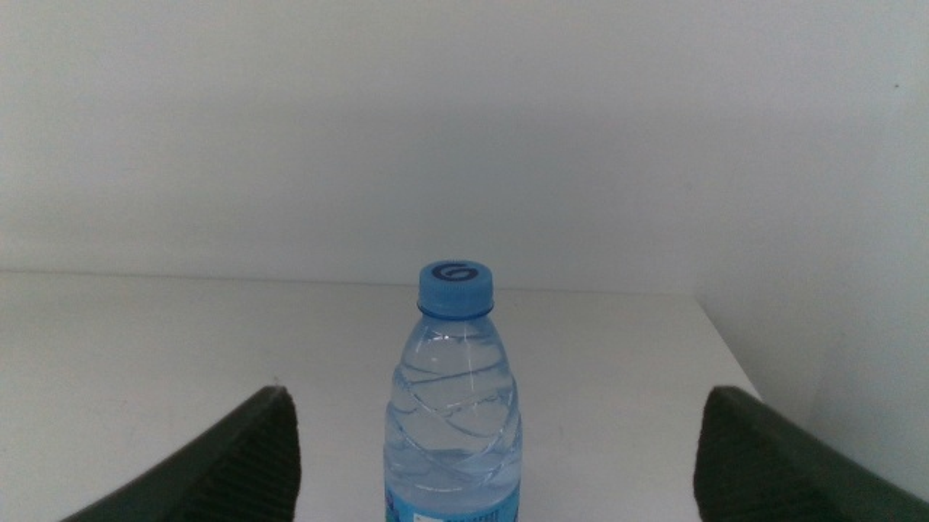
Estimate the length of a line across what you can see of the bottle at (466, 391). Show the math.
Physical size ≈ 5.3 cm
Opposite edges: (392, 391), (516, 391)
Size in the image = 516 - 392 = 124 px
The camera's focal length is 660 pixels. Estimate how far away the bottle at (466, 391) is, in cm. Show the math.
Depth = focal length · physical size / size in the image = 660 · 5.3 / 124 = 28.2 cm
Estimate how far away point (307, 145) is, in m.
0.617
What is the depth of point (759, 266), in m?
0.641
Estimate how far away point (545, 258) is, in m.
0.651
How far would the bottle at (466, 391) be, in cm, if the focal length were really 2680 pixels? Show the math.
Depth = focal length · physical size / size in the image = 2680 · 5.3 / 124 = 114.5 cm
